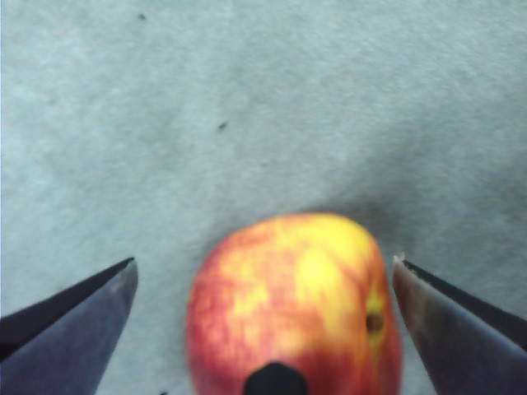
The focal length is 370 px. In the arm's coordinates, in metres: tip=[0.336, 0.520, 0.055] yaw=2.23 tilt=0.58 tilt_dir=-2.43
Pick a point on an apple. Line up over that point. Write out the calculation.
Apple: pixel (297, 305)
Where the gripper would land: (269, 268)
Offset right in the picture ≈ 0.008 m
Offset up in the picture ≈ -0.010 m
Picture right, in the arm's axes = (cos(yaw), sin(yaw)) = (cos(2.23), sin(2.23)) = (-0.612, 0.790)
Picture up, in the arm's axes = (-sin(yaw), cos(yaw)) = (-0.790, -0.612)
Move = offset right × picture right + offset up × picture up = 0.008 × (-0.612, 0.790) + (-0.010) × (-0.790, -0.612) = (0.003, 0.012) m
New position = tip + move = (0.336, 0.520) + (0.003, 0.012) = (0.339, 0.532) m
Length of the move = √(0.003² + 0.012²) = 0.012 m
Lined up to begin with (within 0.02 m)? 0.012 < 0.02, so yes
